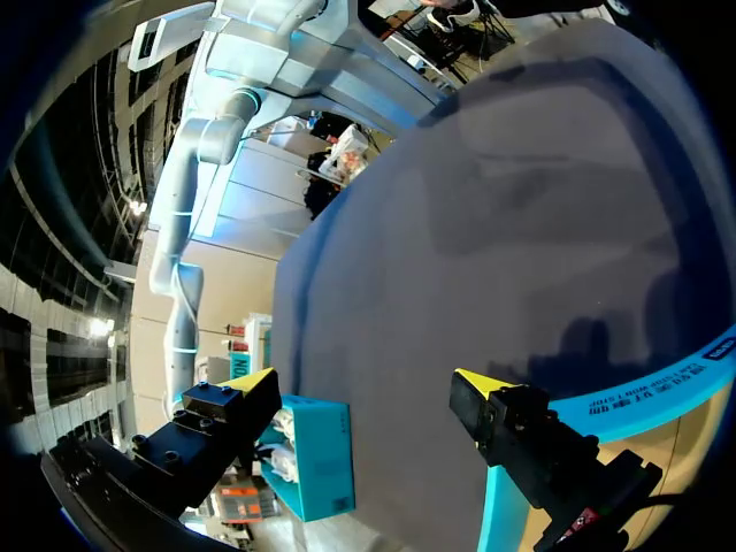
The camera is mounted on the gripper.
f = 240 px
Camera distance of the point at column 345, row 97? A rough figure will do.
Its depth is about 685 millimeters.
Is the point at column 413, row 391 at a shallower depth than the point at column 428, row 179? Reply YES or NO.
YES
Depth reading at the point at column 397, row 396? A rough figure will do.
I'd say 410 millimeters.
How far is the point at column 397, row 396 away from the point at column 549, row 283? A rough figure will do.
My estimate is 318 millimeters.
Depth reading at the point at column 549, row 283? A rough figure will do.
The depth is 244 millimeters.
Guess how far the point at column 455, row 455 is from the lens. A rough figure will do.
I'd say 283 millimeters.
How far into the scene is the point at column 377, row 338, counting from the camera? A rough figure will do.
490 millimeters.
